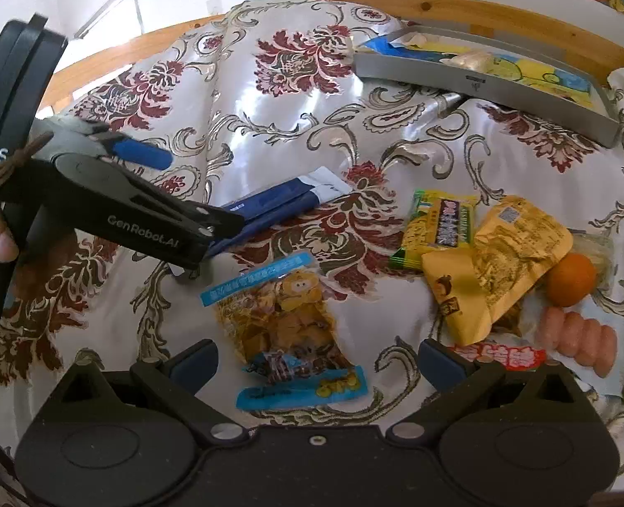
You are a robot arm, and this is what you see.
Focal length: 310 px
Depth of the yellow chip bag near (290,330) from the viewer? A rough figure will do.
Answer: 17 centimetres.
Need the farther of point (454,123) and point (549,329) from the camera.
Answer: Point (454,123).
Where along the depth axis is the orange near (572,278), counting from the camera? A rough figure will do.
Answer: 14 centimetres.
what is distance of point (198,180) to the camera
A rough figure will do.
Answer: 31 centimetres.
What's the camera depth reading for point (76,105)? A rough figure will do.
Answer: 30 centimetres.
